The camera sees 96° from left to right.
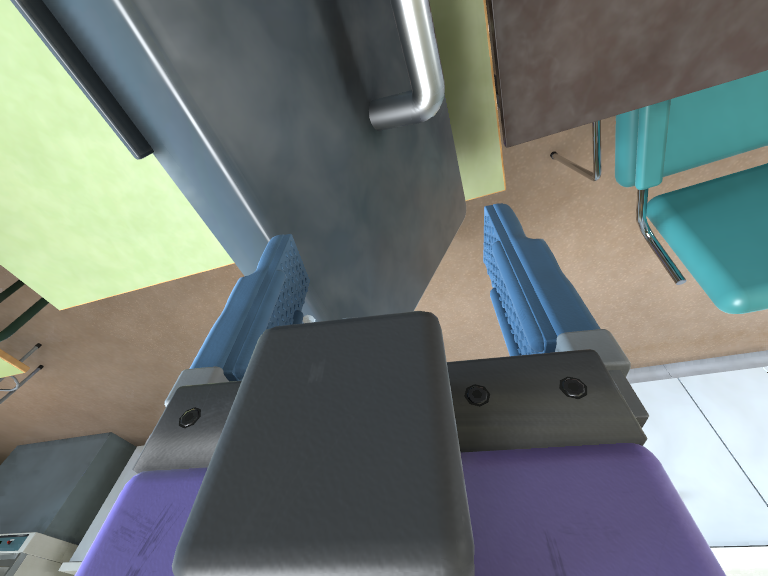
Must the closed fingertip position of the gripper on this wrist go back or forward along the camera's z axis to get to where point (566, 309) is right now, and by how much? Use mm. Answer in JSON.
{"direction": "back", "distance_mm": 65}

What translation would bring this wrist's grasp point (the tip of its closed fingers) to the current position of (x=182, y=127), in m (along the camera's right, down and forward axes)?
(-0.104, -0.061, 0.015)

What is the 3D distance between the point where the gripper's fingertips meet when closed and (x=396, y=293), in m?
0.18

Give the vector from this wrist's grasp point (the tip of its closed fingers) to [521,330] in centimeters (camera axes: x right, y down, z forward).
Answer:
(4.0, 3.2, -5.0)

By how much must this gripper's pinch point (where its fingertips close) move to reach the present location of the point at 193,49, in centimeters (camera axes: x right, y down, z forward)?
(-9.2, -9.3, 0.4)

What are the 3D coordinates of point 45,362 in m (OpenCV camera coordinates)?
(-2.404, 0.529, 2.438)

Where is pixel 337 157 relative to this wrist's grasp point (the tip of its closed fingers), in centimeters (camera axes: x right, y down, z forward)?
(-3.6, -7.6, 9.3)

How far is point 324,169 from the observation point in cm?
24.0

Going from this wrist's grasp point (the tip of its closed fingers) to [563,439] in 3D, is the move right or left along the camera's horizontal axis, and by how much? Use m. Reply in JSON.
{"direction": "right", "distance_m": 0.028}

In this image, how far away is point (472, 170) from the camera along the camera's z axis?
0.63 meters

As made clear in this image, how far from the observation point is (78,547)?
242.3cm

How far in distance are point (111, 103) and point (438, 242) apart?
1.028 ft

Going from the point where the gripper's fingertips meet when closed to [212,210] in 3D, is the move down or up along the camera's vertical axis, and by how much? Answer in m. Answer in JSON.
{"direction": "up", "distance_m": 0.029}

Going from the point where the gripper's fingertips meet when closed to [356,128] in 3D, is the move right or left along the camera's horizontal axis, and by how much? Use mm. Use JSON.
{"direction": "left", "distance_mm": 24}

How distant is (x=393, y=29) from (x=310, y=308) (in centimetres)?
25.0

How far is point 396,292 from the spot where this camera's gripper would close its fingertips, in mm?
182

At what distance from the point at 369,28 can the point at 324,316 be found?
22.7 cm

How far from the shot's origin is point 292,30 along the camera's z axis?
207 millimetres

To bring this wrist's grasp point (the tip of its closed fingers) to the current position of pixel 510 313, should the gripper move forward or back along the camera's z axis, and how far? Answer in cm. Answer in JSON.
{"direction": "back", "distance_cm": 4.0}

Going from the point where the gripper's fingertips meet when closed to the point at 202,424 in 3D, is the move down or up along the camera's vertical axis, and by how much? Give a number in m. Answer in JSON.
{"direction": "down", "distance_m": 0.048}
